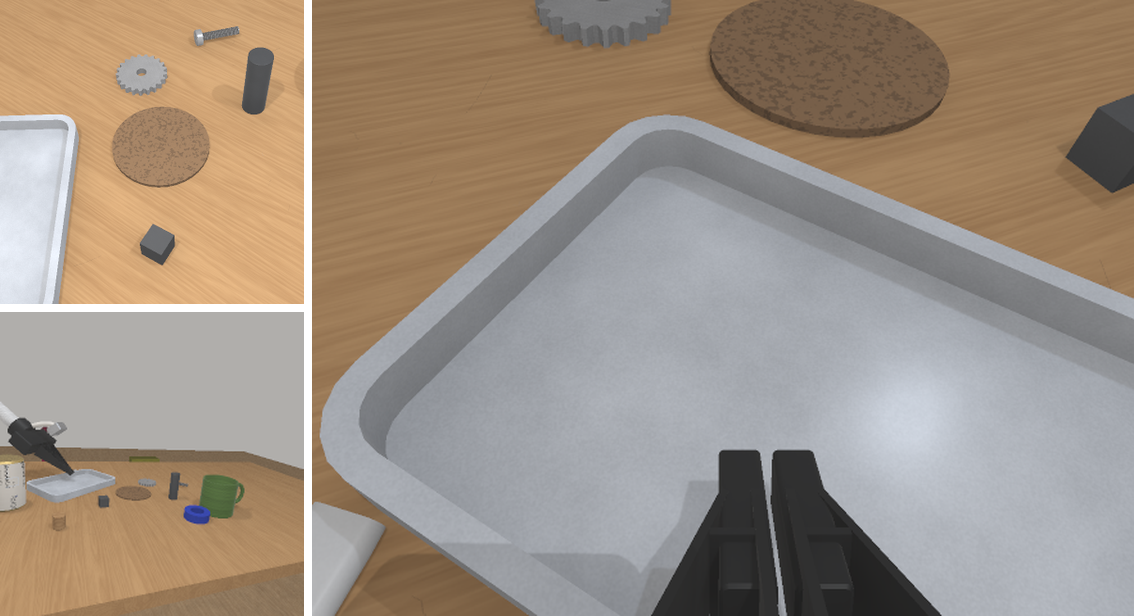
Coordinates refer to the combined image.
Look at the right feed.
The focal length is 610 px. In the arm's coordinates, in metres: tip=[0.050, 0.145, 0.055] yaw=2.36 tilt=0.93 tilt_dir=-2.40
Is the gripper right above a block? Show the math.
Block: pixel (1107, 145)
Spot straight below the gripper: (752, 515)
Gap right in the picture ~ 0.129 m
Gap up in the picture ~ 0.130 m
Picture right, in the arm's axes = (cos(yaw), sin(yaw)) = (cos(2.36), sin(2.36)) = (-0.710, 0.704)
Picture up, in the arm's axes = (-sin(yaw), cos(yaw)) = (-0.704, -0.710)
Move = gap right * picture right + gap up * picture up = 0.129 * (-0.710, 0.704) + 0.130 * (-0.704, -0.710) = (-0.183, -0.001) m
Goal = tip + move = (0.050, 0.145) + (-0.183, -0.001) = (-0.133, 0.144) m
Distance to move = sqrt((-0.183)**2 + (-0.001)**2) = 0.183 m
Lined up (within 0.02 m)? 0.183 >= 0.02, so no
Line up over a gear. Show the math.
Gear: pixel (603, 20)
Spot straight below the gripper: (752, 515)
Gap right in the picture ~ -0.056 m
Gap up in the picture ~ 0.204 m
Picture right, in the arm's axes = (cos(yaw), sin(yaw)) = (cos(2.36), sin(2.36)) = (-0.710, 0.704)
Picture up, in the arm's axes = (-sin(yaw), cos(yaw)) = (-0.704, -0.710)
Move = gap right * picture right + gap up * picture up = -0.056 * (-0.710, 0.704) + 0.204 * (-0.704, -0.710) = (-0.104, -0.184) m
Goal = tip + move = (0.050, 0.145) + (-0.104, -0.184) = (-0.054, -0.039) m
Distance to move = sqrt((-0.104)**2 + (-0.184)**2) = 0.211 m
Lined up before the move (within 0.02 m)? 0.211 >= 0.02, so no
